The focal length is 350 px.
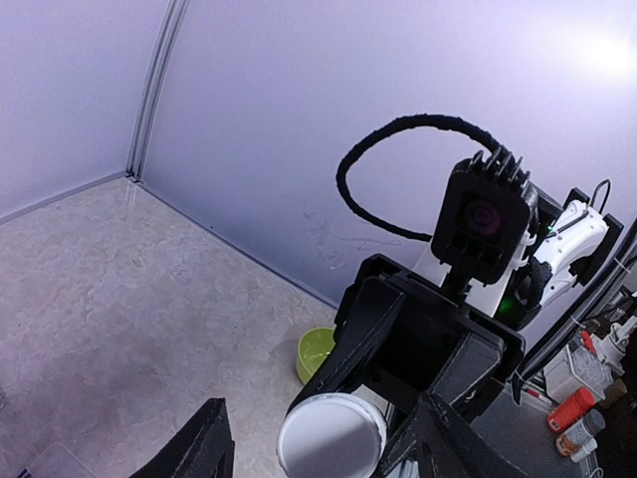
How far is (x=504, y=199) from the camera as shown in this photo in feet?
0.375

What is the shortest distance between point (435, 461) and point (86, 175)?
81.0cm

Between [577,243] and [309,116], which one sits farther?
[309,116]

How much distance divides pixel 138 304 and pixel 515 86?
27.14 inches

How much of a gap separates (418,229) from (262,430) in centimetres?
43.6

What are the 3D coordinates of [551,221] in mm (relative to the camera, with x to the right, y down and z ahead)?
(158, -12, 203)

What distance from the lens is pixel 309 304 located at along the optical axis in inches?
25.08

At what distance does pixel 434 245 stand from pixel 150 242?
0.567 metres

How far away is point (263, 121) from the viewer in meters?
0.654

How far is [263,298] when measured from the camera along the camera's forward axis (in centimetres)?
60.1

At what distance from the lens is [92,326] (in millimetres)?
400

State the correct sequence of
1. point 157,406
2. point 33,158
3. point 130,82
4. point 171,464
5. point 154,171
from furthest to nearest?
point 154,171
point 130,82
point 33,158
point 157,406
point 171,464

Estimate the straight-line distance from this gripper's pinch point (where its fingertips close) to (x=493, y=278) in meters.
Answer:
0.089

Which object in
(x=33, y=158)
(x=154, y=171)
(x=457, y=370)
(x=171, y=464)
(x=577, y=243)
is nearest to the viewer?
(x=171, y=464)

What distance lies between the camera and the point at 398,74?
1.782 ft

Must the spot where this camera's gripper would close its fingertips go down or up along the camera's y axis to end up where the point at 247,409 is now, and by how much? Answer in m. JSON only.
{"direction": "down", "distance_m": 0.168}

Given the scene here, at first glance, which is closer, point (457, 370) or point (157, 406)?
point (457, 370)

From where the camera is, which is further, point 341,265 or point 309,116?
point 341,265

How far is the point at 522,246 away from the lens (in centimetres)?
14.1

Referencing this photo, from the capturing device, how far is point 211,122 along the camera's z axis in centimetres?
69.0

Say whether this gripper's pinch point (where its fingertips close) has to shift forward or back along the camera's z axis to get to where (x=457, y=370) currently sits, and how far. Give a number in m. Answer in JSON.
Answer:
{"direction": "forward", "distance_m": 0.036}

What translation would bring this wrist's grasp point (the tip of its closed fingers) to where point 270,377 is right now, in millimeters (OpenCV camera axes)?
(-71, 145, 376)

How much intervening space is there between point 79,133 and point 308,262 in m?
0.550

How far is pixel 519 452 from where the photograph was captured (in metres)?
0.494

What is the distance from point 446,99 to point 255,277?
18.18 inches

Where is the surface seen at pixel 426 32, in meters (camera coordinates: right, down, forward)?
(0.179, -0.346, 0.500)

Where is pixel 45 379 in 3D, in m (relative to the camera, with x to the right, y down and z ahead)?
(-0.326, 0.167, 0.305)
